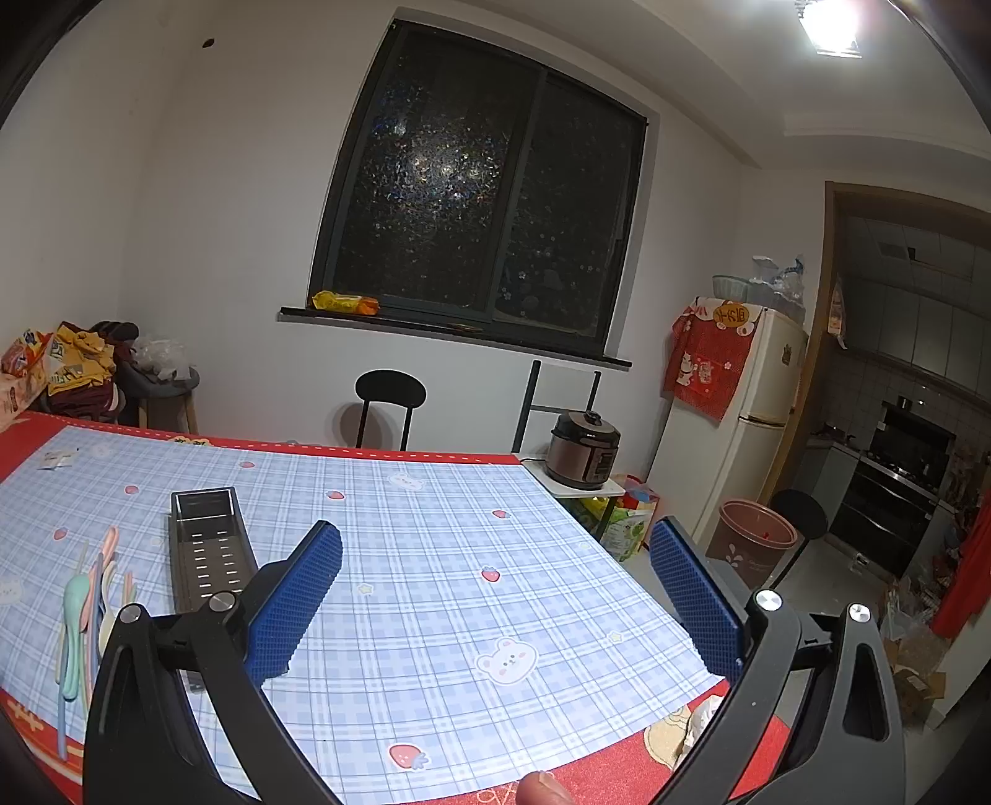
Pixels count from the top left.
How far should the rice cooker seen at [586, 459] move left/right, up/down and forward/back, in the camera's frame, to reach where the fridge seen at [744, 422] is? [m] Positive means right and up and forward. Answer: 0.75, 0.14, -0.02
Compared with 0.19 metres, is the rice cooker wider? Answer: Yes
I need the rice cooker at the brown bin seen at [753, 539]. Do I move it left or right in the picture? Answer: right
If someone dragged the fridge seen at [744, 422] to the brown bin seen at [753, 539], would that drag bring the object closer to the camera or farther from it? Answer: closer
